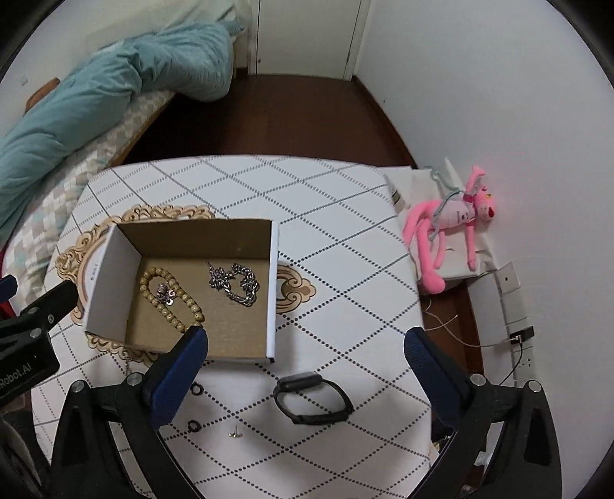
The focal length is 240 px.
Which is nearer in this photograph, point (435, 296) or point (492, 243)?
point (492, 243)

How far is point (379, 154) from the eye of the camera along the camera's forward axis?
3.803 feet

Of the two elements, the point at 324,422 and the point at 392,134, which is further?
the point at 392,134

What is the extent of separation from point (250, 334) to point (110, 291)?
0.16 metres

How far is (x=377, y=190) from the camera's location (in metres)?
0.35

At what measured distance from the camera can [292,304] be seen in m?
0.25

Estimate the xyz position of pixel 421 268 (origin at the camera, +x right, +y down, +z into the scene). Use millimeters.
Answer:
(300, 20, 562)

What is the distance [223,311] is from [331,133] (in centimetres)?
125.9

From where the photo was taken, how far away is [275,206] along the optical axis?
1.017 ft

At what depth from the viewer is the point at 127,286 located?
215 mm

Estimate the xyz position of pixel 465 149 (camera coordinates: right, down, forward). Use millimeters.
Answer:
(581, -404, 643)

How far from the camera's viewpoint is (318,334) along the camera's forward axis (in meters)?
0.24

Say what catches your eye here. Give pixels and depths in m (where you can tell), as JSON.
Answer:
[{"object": "shiny metal chain", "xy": [235, 283]}, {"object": "matt black watch", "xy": [313, 397], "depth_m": 0.207}, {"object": "matt brown cardboard box", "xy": [238, 238], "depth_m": 0.232}]

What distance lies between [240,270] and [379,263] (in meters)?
0.17

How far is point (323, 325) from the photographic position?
24.4cm

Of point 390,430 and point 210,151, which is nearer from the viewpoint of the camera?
point 390,430

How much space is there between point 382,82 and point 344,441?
1791mm

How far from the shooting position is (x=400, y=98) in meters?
1.05
